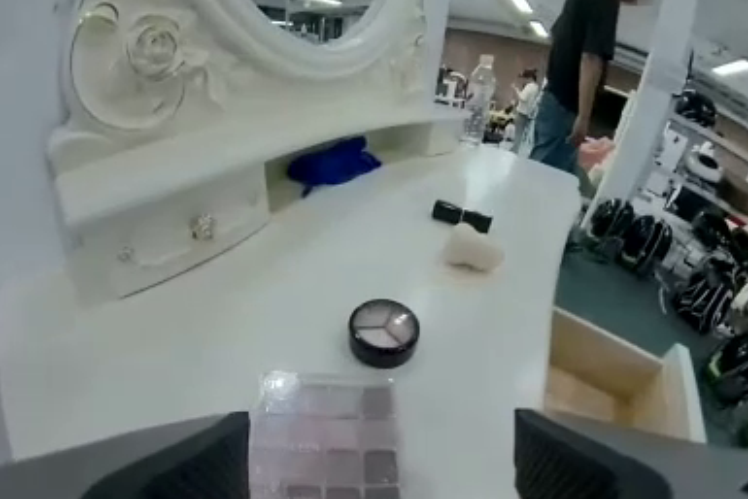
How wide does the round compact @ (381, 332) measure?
about 0.047 m

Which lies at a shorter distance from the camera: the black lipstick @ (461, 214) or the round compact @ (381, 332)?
the round compact

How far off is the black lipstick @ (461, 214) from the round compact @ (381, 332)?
about 0.214 m

